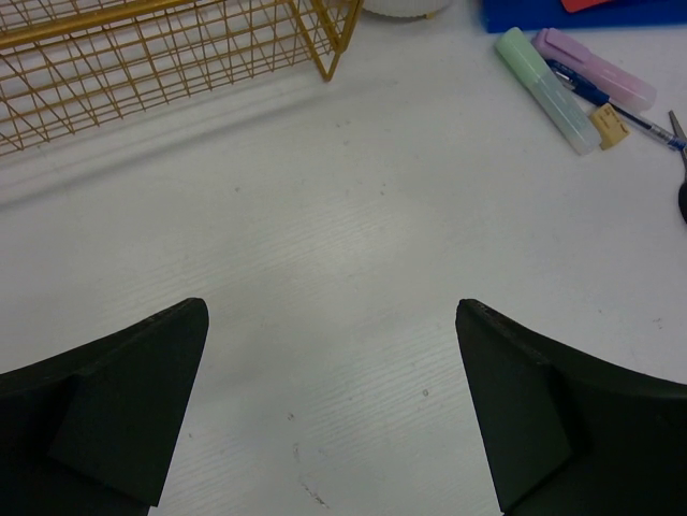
Can you tell me whether point (338, 362) or point (500, 106) is closer to the camera? point (338, 362)
I'd like the distance from the camera to point (597, 65). Round it. 14 inches
What's nearer the camera in this picture, point (308, 72) or point (253, 401)? point (253, 401)
What depth does the camera see point (352, 434) at? Round it. 11 inches
What depth would a depth sensor at the camera report for point (179, 156)? Round it. 11 inches
